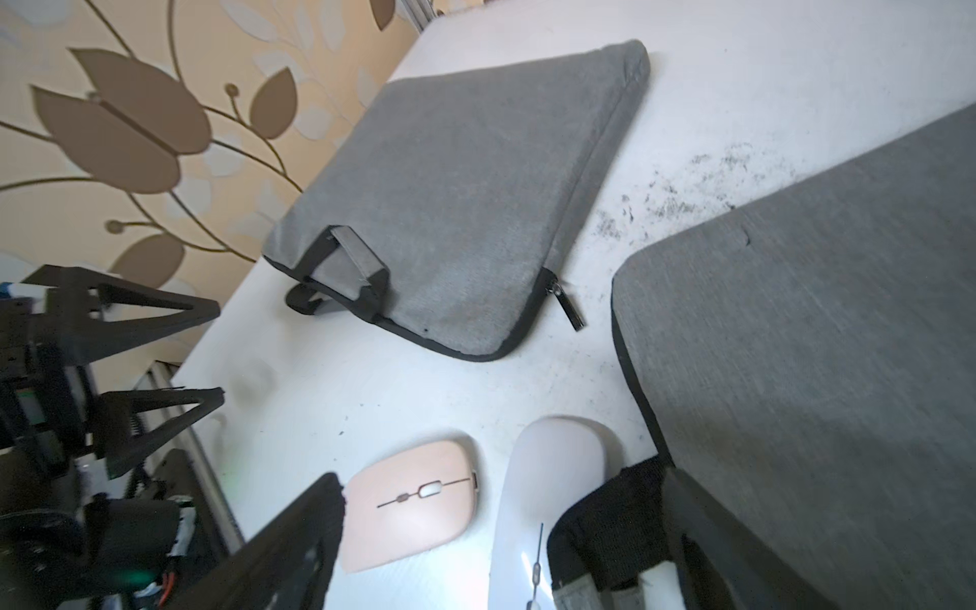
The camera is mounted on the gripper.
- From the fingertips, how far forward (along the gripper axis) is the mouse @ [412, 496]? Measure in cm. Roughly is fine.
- 8 centimeters along the approach axis.
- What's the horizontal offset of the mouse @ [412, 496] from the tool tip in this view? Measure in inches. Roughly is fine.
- 2 inches left or so.
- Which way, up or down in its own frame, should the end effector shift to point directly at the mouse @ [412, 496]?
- It's down in the gripper's frame.
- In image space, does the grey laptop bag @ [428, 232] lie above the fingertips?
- Yes.
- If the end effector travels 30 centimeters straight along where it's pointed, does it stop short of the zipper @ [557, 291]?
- No
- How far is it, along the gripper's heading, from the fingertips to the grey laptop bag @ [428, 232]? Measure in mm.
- About 242 millimeters along the axis.
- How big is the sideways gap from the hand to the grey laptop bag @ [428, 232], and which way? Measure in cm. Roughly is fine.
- Approximately 6 centimeters left.
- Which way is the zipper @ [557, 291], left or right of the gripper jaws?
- Right, no doubt.
